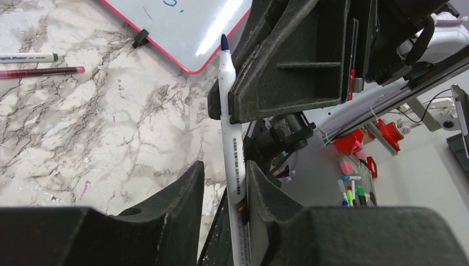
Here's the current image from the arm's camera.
Question: In which lateral direction, left or right, does the dark red pen at pixel <21, 73> sit relative to the gripper?
Options: right | left
Answer: left

Question: how far ahead of the gripper tips is the dark red pen at pixel <21, 73> along its axis
Options: 11.0 cm | 19.6 cm
Answer: 19.6 cm

Question: What lateral offset do the fingertips have to make up to be aligned with the thin white pen at pixel <232, 130>?
Answer: Right 0.5 cm.

